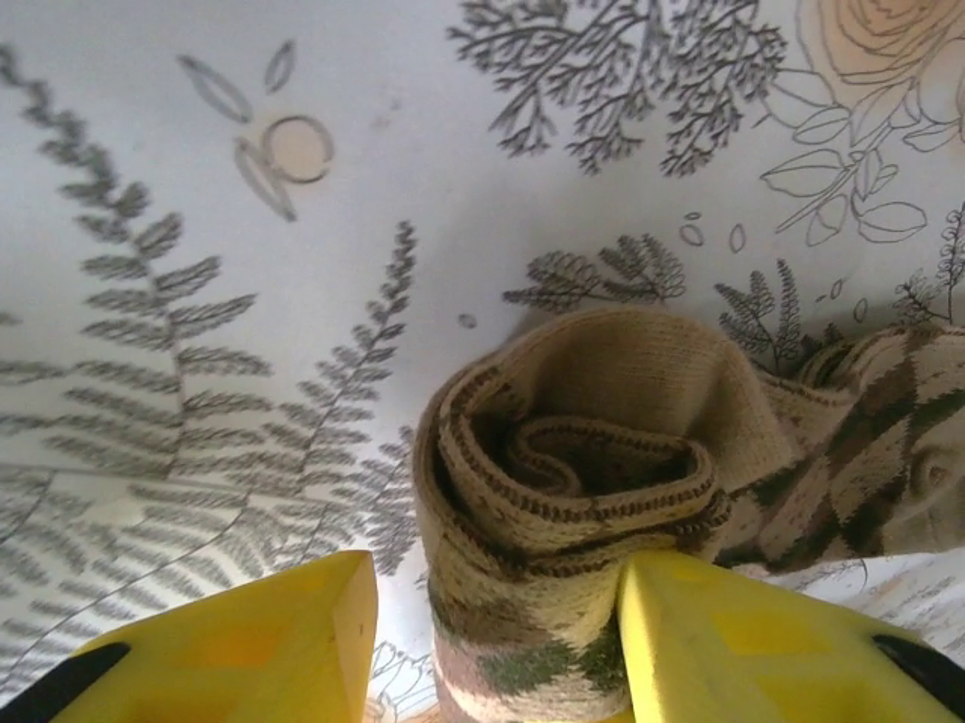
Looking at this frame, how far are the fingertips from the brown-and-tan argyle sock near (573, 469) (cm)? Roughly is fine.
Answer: Roughly 2 cm.
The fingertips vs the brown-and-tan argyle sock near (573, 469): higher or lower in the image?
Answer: Lower.
